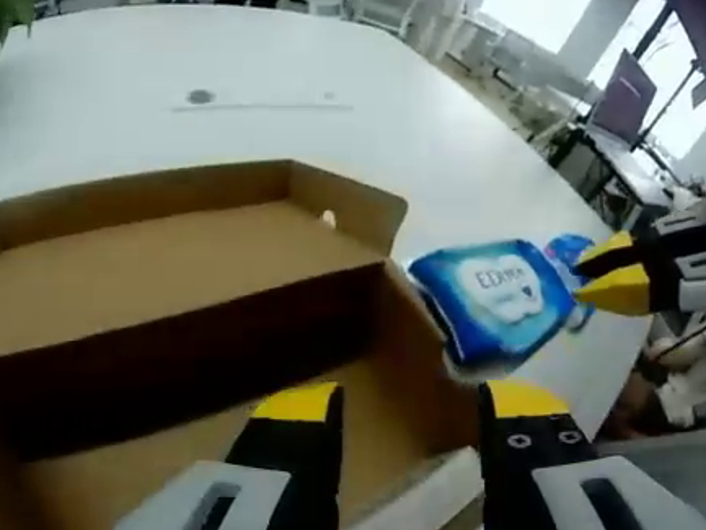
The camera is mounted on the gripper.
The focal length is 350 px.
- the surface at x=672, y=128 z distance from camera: 242.6 centimeters
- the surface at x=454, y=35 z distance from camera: 342.2 centimeters
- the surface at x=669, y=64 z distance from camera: 217.8 centimeters
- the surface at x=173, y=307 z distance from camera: 15.1 centimeters
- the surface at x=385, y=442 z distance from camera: 22.1 centimeters
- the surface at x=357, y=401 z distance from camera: 23.6 centimeters
